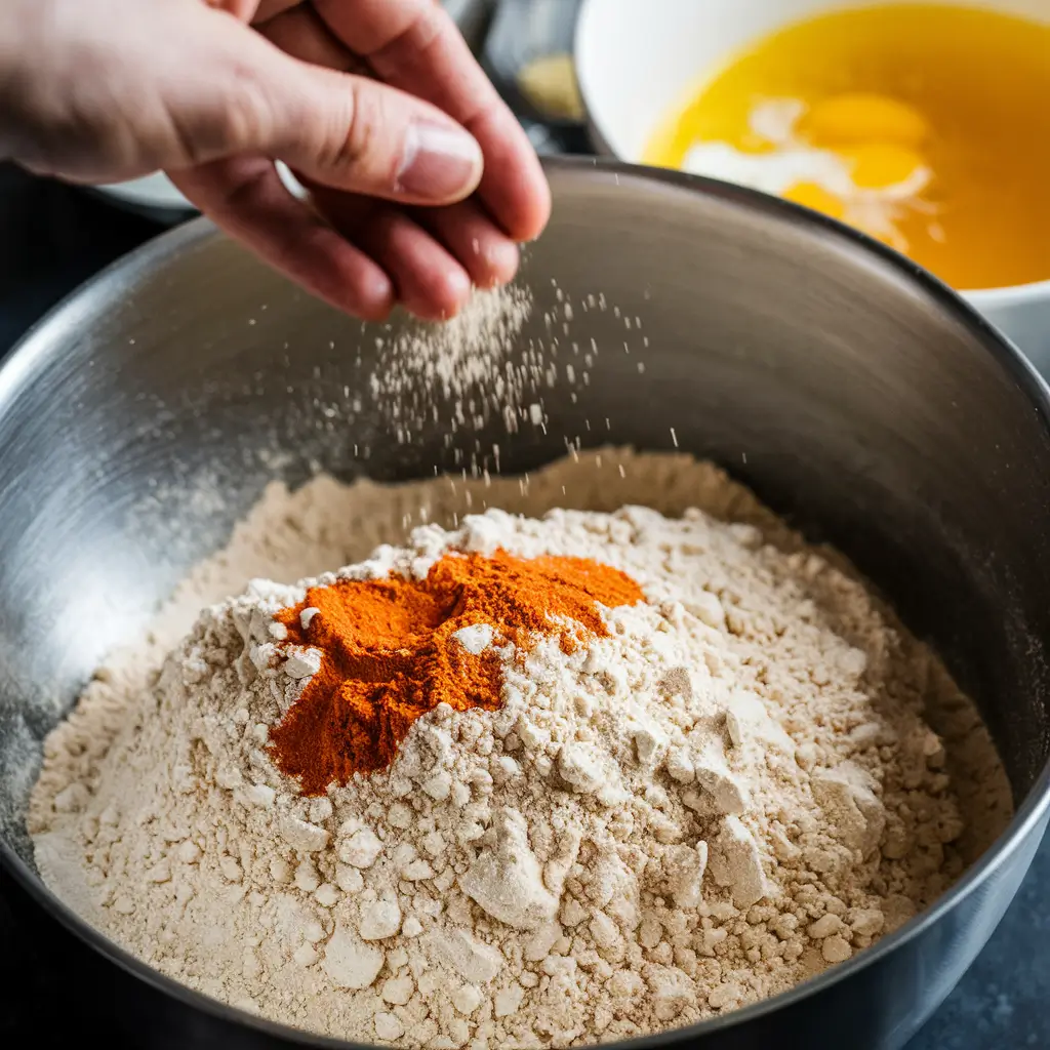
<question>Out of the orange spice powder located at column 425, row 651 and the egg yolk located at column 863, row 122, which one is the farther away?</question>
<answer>Given the orange spice powder located at column 425, row 651 and the egg yolk located at column 863, row 122, the farther one from the lens is the egg yolk.</answer>
